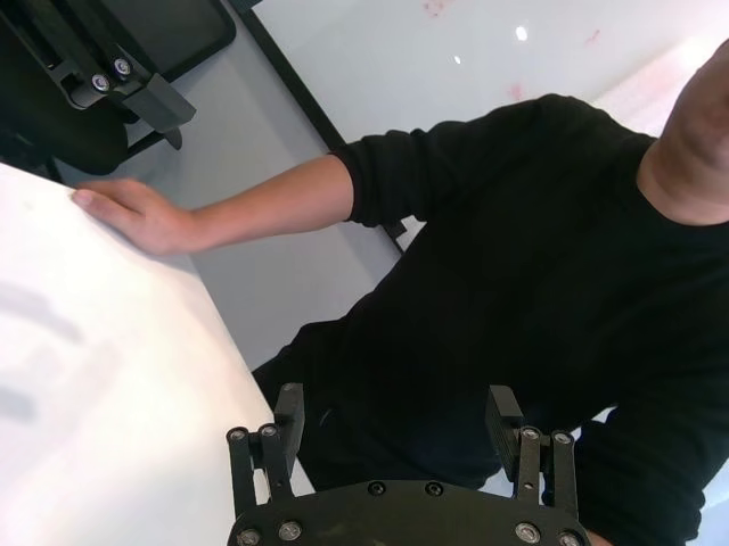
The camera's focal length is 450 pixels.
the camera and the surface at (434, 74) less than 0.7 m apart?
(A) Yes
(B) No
B

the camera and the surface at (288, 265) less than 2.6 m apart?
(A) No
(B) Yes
B

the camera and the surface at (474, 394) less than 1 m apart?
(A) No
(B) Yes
B

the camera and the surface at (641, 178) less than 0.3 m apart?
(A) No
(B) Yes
A

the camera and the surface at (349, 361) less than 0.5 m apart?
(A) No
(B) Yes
A

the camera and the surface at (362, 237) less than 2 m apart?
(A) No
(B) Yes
B

